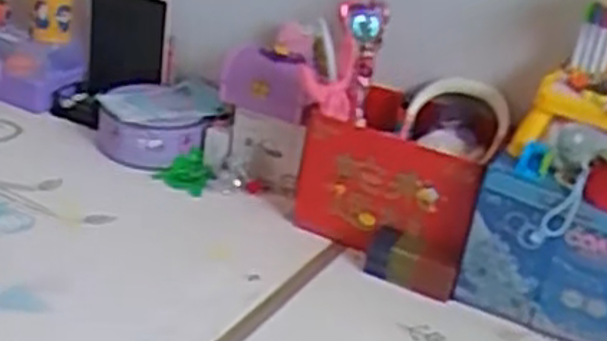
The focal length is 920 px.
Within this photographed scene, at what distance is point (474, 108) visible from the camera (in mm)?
1512

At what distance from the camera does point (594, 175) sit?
4.103 feet

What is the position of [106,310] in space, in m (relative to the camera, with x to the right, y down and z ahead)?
(-0.257, 0.183, 1.186)

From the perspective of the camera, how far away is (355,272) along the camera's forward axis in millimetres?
1398

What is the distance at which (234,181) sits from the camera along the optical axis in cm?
155.9

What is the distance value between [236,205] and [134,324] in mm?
387

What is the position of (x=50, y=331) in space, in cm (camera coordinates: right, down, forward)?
(-32.0, 20.5, 114.0)

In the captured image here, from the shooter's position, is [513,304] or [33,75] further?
[33,75]

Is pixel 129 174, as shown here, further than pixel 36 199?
Yes

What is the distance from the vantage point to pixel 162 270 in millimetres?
1308

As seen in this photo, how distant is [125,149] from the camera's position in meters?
1.565

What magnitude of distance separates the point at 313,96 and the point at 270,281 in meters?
0.287

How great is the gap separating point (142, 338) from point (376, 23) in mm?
653

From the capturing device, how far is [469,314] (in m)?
1.327

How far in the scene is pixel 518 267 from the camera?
1309 mm

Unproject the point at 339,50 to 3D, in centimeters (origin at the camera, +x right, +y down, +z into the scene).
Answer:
(5.6, -19.2, 150.3)

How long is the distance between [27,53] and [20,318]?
0.656 m

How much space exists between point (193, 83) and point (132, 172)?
0.690ft

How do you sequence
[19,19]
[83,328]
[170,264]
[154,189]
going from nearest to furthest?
[83,328]
[170,264]
[154,189]
[19,19]

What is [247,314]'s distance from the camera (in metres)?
1.287

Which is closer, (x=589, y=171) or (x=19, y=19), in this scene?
(x=589, y=171)

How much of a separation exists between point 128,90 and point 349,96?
0.407 metres

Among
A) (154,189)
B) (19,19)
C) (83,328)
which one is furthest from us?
(19,19)
